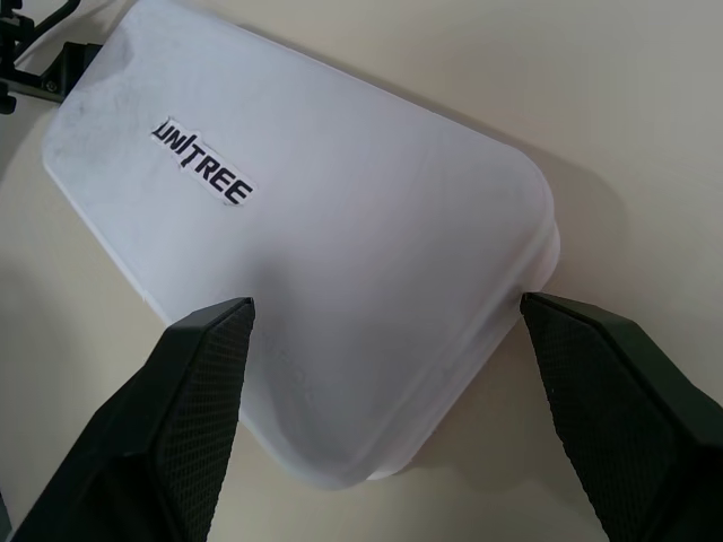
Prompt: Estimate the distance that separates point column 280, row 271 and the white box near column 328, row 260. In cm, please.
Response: Approx. 1.4 centimetres.

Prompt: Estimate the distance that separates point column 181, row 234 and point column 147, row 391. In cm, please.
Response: Approx. 8.1 centimetres.

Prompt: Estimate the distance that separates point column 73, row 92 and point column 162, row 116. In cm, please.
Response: Approx. 7.0 centimetres.

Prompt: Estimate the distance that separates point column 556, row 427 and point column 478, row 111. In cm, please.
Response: Approx. 8.5 centimetres.

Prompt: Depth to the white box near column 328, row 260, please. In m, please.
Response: Approx. 0.105 metres.

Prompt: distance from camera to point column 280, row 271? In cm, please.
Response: Approx. 11.1 centimetres.

